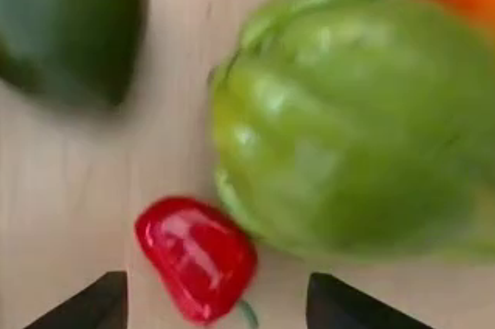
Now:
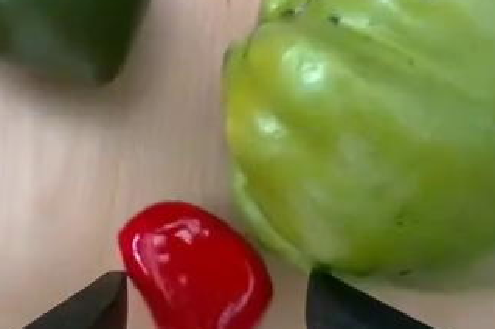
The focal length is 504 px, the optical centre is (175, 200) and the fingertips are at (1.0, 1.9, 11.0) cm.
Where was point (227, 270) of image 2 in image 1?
[220, 248]
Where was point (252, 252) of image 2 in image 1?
[239, 232]
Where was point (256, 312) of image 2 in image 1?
[246, 277]
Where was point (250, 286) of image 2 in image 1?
[239, 258]
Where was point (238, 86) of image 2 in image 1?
[219, 109]
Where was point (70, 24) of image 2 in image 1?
[84, 69]
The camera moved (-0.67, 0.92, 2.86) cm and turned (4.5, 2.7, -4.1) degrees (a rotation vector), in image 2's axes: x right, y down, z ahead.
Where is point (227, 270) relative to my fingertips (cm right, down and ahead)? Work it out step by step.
In image 1: (220, 248)
Lens distortion: small
Without the rotation = (220, 248) rotated by (-4.5, -2.7, 4.1) degrees = (192, 290)
Disparity in x = 192 - 227 = -35 px
Pixels from centre = 192 - 175 = 17 px
Depth = (focal length × move right - pixels from centre × move ahead) / disparity = (504 × (-0.67) - 17 × 2.86) / (-35) = (-337.68 - 48.62) / (-35) = -386.3 / (-35) = 11.0 cm
Right of the camera = (x - centre x) × depth / focal length = (227 - 175) × 11.0 / 504 = 1.1 cm
Down from the camera = (y - centre y) × depth / focal length = (270 - 200) × 11.0 / 504 = 1.5 cm
From the fingertips = (right, down, depth) - fingertips = (1.1, 1.5, 11.0) - (1.0, 1.9, 11.0) = (0.1, -0.4, 0.0) cm
Is that point where the fingertips would close? yes
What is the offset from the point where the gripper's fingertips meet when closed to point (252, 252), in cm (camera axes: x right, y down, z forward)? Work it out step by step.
In image 1: (239, 232)
Lens distortion: small
Without the rotation = (239, 232) rotated by (-4.5, -2.7, 4.1) degrees = (212, 275)
Disparity in x = 212 - 252 = -40 px
Pixels from centre = 212 - 175 = 37 px
Depth = (focal length × move right - pixels from centre × move ahead) / disparity = (504 × (-0.67) - 37 × 2.86) / (-40) = (-337.68 - 105.82) / (-40) = -443.5 / (-40) = 11.1 cm
Right of the camera = (x - centre x) × depth / focal length = (252 - 175) × 11.1 / 504 = 1.7 cm
Down from the camera = (y - centre y) × depth / focal length = (252 - 200) × 11.1 / 504 = 1.1 cm
From the fingertips = (right, down, depth) - fingertips = (1.7, 1.1, 11.1) - (1.0, 1.9, 11.0) = (0.7, -0.8, 0.1) cm
Is that point where the fingertips would close? yes
